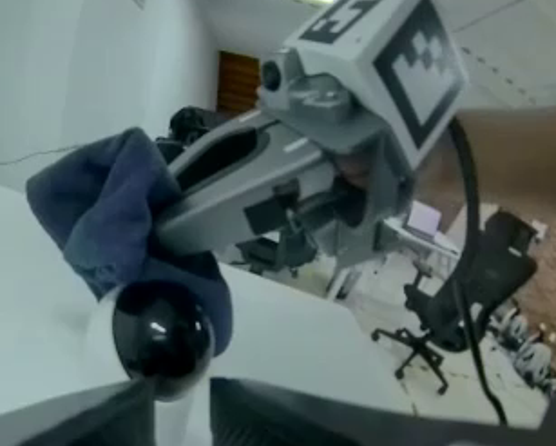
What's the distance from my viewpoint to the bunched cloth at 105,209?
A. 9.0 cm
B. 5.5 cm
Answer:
A. 9.0 cm
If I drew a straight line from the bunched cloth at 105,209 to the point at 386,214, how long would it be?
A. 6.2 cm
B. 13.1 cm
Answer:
B. 13.1 cm
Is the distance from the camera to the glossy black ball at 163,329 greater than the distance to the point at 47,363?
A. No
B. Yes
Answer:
A. No
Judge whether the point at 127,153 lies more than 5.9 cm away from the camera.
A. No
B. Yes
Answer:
B. Yes
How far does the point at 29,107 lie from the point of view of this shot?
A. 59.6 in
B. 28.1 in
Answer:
B. 28.1 in
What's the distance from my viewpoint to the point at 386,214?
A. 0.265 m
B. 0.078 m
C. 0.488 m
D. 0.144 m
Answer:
D. 0.144 m
